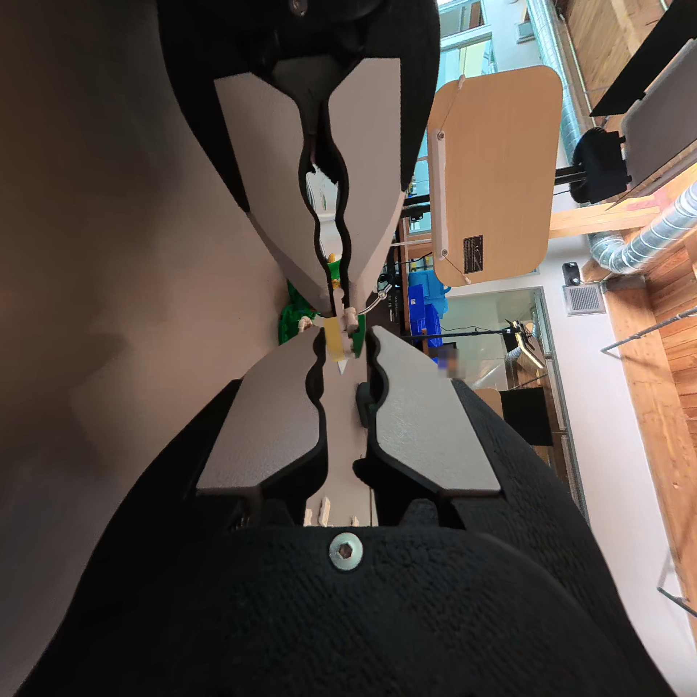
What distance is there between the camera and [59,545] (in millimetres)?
89

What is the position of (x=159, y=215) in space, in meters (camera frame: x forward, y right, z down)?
(0.134, -0.086, -0.061)

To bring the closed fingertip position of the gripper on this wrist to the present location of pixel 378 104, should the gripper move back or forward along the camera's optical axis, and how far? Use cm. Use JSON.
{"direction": "back", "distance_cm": 4.2}

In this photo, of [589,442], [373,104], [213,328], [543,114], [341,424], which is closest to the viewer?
[373,104]

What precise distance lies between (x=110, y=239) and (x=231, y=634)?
0.428 feet

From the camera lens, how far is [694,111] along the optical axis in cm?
54.2

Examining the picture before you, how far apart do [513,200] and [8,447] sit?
0.696 m

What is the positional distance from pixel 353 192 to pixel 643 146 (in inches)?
36.99

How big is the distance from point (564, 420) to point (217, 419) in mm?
4356

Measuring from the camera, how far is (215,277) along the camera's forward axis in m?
0.167

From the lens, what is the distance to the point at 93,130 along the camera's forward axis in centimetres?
10.8

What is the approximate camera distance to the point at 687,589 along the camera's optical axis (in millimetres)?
2751

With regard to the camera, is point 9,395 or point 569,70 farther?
point 569,70

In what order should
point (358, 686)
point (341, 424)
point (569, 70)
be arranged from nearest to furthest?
point (358, 686) < point (341, 424) < point (569, 70)

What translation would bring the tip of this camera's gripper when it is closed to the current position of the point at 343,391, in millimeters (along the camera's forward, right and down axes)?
(271, -6, 70)

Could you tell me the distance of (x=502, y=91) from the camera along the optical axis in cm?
48.6

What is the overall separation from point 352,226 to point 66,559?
5.76 inches

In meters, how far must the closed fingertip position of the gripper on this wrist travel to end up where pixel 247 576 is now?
0.109

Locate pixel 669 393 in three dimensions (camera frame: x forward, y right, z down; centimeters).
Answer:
(313.6, 344.7, 48.5)

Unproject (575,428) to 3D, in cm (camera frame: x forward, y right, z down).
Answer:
(336.9, 262.1, 91.8)

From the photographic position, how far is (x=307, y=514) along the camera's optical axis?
257 mm

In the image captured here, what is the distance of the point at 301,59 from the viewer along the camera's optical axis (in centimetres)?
10.7

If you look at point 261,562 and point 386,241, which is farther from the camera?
point 386,241

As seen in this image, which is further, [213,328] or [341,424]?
[341,424]

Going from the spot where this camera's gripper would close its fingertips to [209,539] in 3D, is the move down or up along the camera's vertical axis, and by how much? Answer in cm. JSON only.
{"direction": "down", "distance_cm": 4.4}

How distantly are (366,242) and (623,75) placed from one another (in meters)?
0.915

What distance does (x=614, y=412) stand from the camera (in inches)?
129.91
